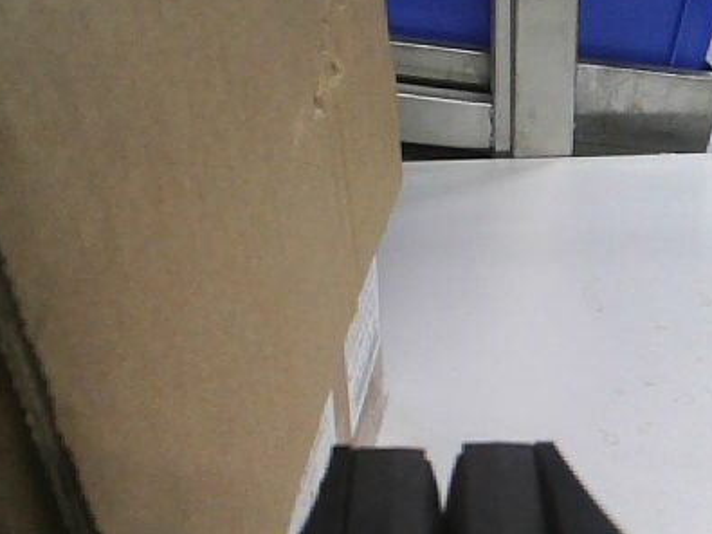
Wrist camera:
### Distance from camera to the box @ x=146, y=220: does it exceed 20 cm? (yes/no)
no

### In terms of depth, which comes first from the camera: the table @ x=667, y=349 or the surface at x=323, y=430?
the surface at x=323, y=430

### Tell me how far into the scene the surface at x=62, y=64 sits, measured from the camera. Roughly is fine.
11 cm

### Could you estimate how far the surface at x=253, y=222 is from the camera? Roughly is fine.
19 cm

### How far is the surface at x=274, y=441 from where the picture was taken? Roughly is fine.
20 cm

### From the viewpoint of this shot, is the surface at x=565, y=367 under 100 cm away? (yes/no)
yes

